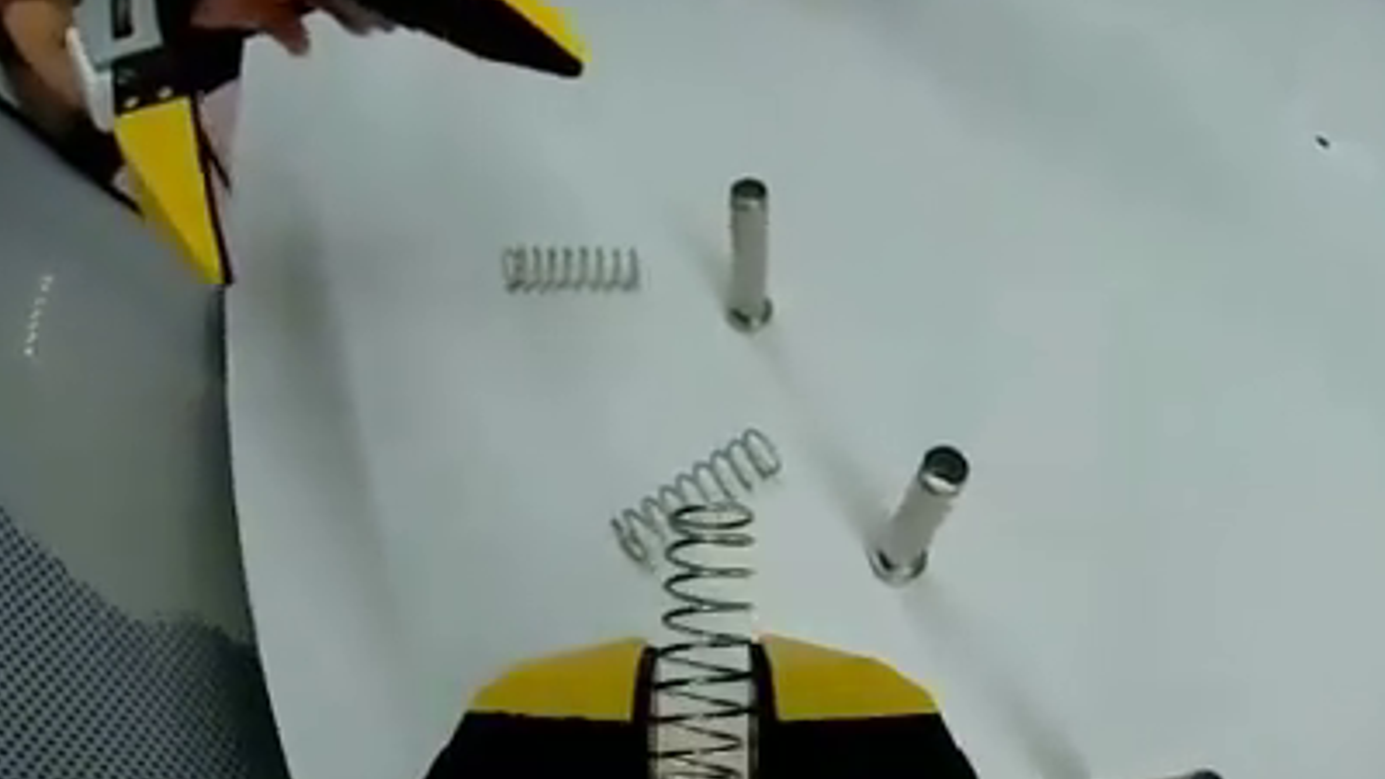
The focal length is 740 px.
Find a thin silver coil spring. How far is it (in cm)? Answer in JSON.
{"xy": [753, 458], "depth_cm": 22.3}
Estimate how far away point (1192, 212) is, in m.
0.281
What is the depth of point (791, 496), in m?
0.215
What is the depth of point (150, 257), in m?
0.264
